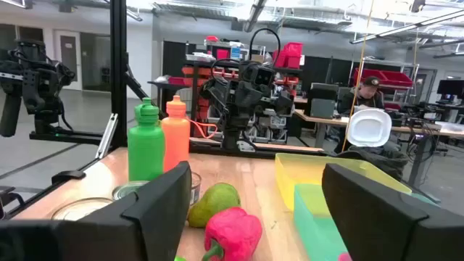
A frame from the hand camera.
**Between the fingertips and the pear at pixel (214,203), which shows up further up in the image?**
In the image, the fingertips appear further up.

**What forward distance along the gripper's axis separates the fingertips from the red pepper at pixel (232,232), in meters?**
Still 0.145 m.

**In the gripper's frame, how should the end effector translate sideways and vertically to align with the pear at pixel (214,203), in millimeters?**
The alignment correction needed for the pear at pixel (214,203) in the end effector's frame is 42 mm to the left and 187 mm down.

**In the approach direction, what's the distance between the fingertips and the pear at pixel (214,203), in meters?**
0.220 m.

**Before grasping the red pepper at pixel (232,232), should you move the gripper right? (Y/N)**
N.

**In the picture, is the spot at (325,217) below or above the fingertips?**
In the picture, the spot at (325,217) is below the fingertips.

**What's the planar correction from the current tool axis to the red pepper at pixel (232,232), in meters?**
Move the gripper 0.012 m to the left and 0.174 m down.

